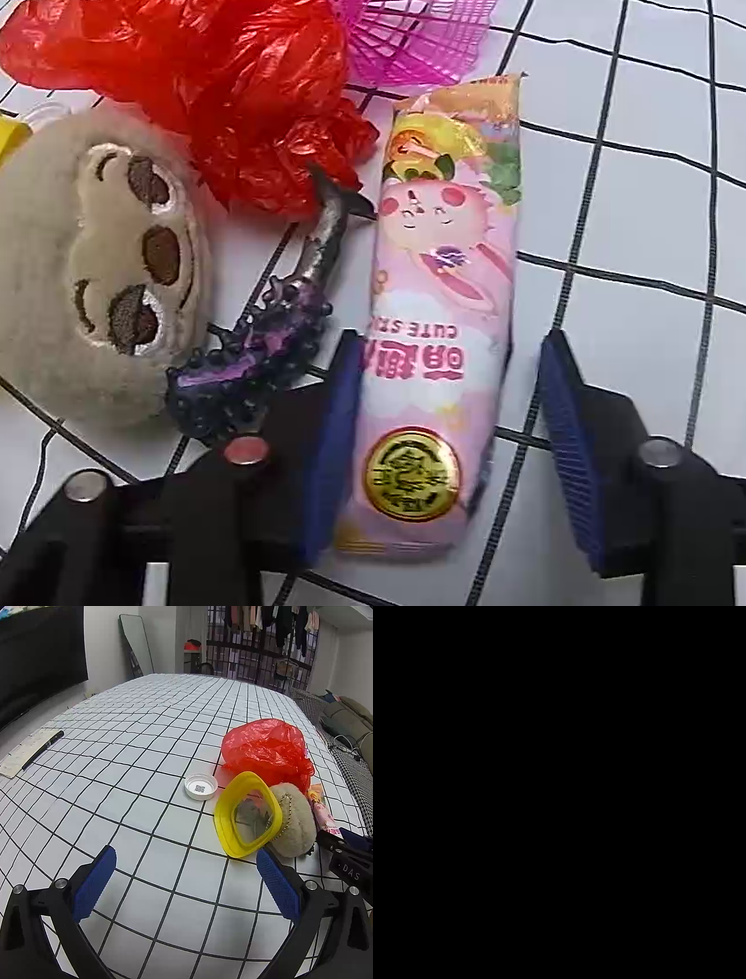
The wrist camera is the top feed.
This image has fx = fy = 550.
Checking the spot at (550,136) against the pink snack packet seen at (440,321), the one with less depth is the pink snack packet seen at (440,321).
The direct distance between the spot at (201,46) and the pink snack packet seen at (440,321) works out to 8.1cm.
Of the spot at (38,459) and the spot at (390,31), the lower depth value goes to the spot at (38,459).
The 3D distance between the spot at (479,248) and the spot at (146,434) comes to 9.7cm.
